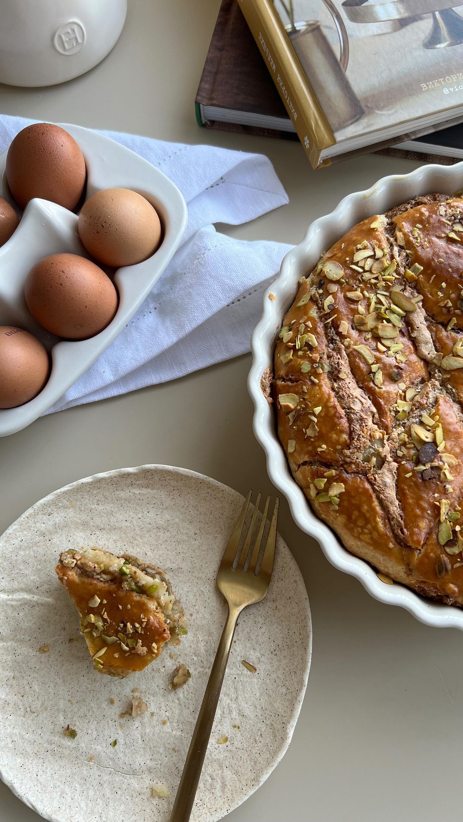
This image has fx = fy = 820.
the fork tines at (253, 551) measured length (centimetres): 4.2
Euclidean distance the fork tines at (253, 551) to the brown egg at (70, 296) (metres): 0.158
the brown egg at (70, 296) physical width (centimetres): 4.7
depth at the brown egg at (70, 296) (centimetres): 40.4
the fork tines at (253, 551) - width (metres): 0.023
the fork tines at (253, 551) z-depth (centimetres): 41.7
